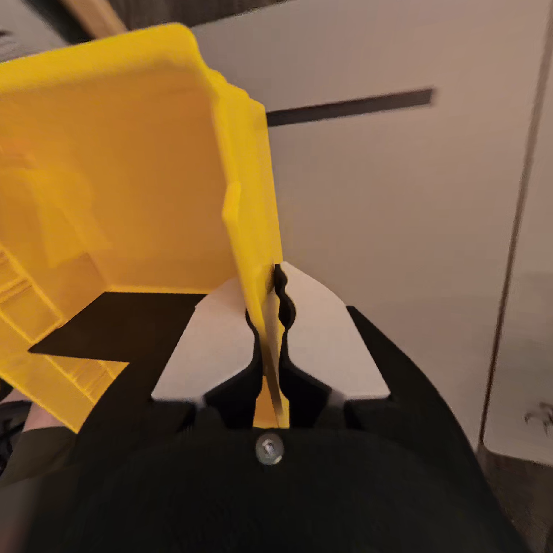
- Tell me the distance between the surface at (238,325) and the surface at (46,439). Reply in plain English.
- From the surface at (238,325) to the surface at (46,439) it is 73.2 cm.
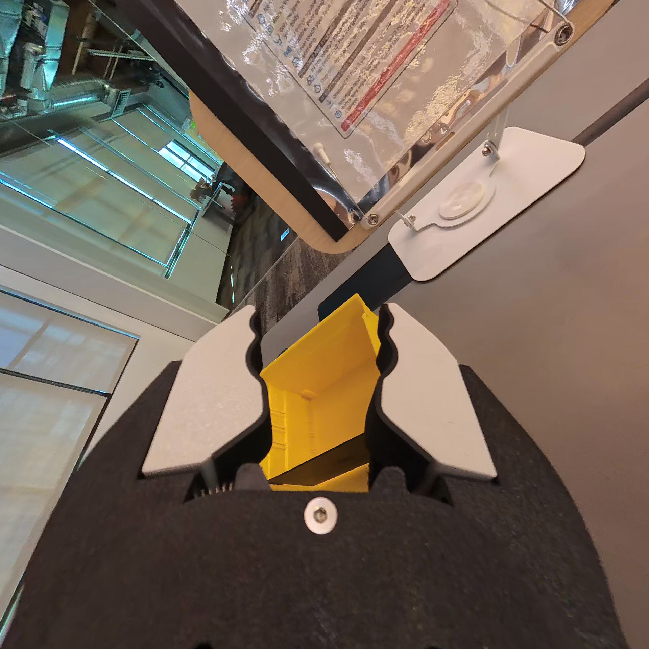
- Tell me the distance between the glossy sheet @ (368,70) and the surface at (26,546). Reply in plain English.
- From the glossy sheet @ (368,70) to the surface at (26,546) it is 285.8 cm.
